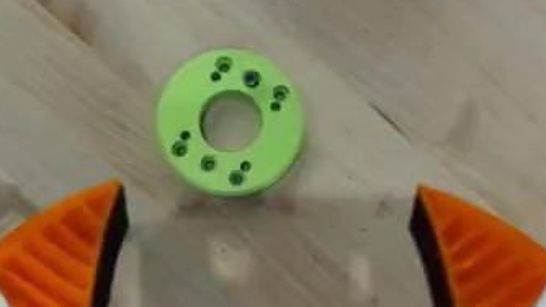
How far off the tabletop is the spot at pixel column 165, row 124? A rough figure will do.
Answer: Its height is 19 mm.
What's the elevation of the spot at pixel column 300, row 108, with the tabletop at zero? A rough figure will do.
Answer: Its height is 19 mm.
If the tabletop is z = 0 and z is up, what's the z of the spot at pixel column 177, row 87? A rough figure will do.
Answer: Its height is 19 mm.
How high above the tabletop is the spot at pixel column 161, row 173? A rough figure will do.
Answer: Its height is 0 mm.
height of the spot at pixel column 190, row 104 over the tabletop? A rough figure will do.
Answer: It's 19 mm up.
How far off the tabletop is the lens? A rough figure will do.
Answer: It's 374 mm up.
